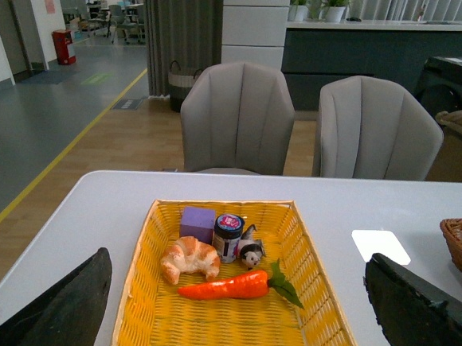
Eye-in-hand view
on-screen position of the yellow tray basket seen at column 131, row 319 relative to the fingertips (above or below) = below
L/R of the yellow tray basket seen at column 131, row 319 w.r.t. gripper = left
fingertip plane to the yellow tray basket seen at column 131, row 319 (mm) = 190
